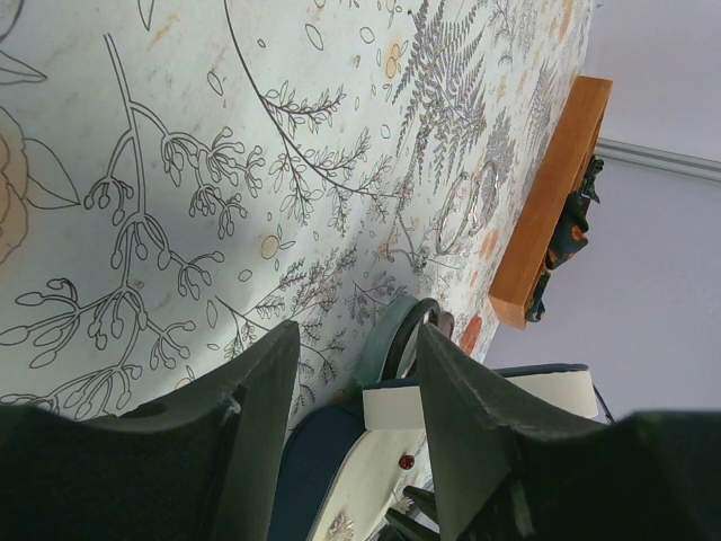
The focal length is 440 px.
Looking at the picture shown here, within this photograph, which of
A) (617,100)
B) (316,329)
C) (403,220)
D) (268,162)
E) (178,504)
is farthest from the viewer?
(617,100)

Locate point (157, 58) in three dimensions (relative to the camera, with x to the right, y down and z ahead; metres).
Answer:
(-0.046, -0.049, 0.097)

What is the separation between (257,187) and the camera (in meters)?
0.139

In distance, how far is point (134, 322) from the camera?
116 millimetres

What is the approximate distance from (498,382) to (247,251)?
90 mm

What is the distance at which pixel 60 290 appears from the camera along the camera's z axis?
3.78 inches

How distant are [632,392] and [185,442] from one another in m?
0.929

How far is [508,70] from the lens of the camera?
0.329 meters

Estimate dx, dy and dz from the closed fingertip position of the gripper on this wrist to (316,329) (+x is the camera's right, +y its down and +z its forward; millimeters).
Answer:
(-19, 6, 58)

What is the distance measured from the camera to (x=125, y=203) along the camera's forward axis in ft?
0.336

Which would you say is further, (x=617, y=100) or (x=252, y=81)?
(x=617, y=100)

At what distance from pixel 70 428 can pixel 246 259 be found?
109mm

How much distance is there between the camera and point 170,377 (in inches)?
5.29

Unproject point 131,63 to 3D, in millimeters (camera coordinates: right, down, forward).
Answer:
(-49, -45, 92)

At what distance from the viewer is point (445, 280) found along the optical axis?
0.379 m

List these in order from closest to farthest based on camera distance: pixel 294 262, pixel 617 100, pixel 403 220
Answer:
1. pixel 294 262
2. pixel 403 220
3. pixel 617 100

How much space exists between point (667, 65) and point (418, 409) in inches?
27.81

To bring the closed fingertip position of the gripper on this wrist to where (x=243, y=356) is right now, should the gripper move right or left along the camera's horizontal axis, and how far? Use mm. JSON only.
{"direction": "left", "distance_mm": 26}

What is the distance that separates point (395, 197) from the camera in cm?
23.2

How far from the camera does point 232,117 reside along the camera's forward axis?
0.121 m

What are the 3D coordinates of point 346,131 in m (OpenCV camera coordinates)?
(-0.007, -0.057, 0.171)

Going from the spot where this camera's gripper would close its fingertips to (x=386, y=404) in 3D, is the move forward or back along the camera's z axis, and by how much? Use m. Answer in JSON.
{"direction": "forward", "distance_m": 0.059}

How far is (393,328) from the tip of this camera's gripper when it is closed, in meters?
0.119

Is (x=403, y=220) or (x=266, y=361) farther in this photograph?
(x=403, y=220)

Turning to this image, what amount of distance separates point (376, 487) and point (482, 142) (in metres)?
0.256

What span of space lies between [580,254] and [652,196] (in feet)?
0.576

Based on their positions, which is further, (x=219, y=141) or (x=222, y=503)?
(x=219, y=141)
